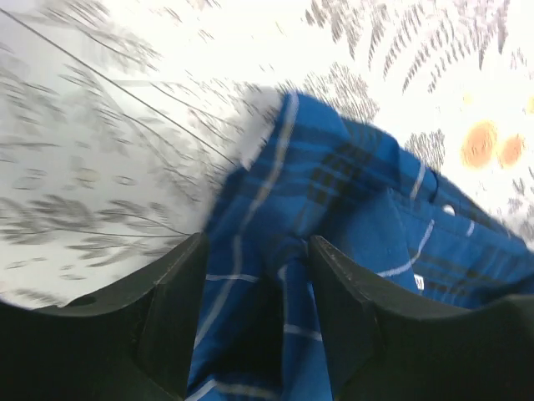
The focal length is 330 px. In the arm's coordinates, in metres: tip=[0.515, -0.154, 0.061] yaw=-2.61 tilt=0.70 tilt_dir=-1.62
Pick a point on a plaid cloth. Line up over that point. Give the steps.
Plaid cloth: at (330, 177)
Where the gripper would land: (248, 234)
Offset right in the picture ~ 0.049 m
Offset up in the picture ~ 0.024 m
Picture right, in the arm's axes = (cos(yaw), sin(yaw)) = (cos(-2.61), sin(-2.61)) = (-0.862, -0.507)
Picture up, in the arm's axes = (-sin(yaw), cos(yaw)) = (0.507, -0.862)
Move = offset right * picture right + offset up * picture up = 0.049 * (-0.862, -0.507) + 0.024 * (0.507, -0.862) = (-0.030, -0.046) m
Target = tip + move = (0.515, -0.154) + (-0.030, -0.046) = (0.485, -0.200) m
Distance to move = sqrt((-0.030)**2 + (-0.046)**2) = 0.055 m
Lined up before moving (within 0.02 m)? 0.055 >= 0.02, so no
